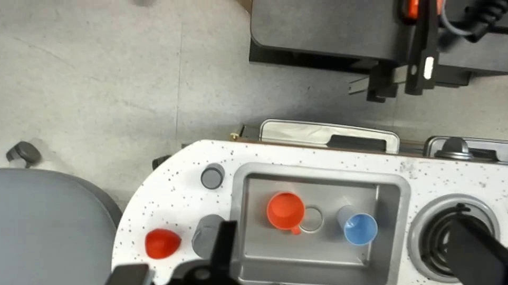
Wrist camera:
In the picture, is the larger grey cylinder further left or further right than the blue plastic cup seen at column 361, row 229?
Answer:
left
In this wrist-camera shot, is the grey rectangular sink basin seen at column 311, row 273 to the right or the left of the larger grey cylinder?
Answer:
right
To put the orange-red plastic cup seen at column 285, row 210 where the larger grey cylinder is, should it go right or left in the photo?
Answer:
left
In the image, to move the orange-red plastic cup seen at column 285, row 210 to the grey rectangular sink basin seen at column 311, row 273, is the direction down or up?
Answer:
down
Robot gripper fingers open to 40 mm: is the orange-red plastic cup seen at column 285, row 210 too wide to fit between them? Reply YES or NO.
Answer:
YES
